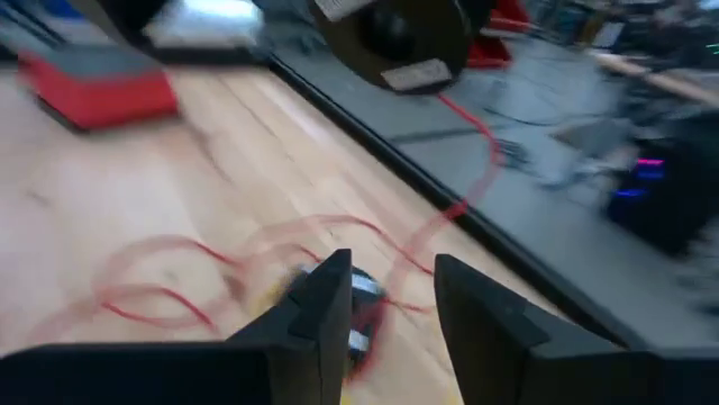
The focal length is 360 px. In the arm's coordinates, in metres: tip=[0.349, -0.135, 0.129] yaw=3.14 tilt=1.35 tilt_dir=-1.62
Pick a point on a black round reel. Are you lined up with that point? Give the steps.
Black round reel: at (392, 33)
Going straight down, the gripper lands: below the image
Error right in the image ≈ -0.009 m
Error up in the image ≈ 0.062 m
Image right, in the arm's axes = (cos(yaw), sin(yaw)) = (cos(3.14), sin(3.14)) = (-1.000, 0.002)
Image up, in the arm's axes = (-sin(yaw), cos(yaw)) = (-0.002, -1.000)
Move = error right × image right + error up × image up = -0.009 × (-1.000, 0.002) + 0.062 × (-0.002, -1.000) = (0.009, -0.062) m
Goal = tip + move = (0.349, -0.135) + (0.009, -0.062) = (0.358, -0.197) m
Length of the move = √(0.009² + (-0.062)²) = 0.063 m
Lined up (within 0.02 m)? 0.063 ≥ 0.02, so no
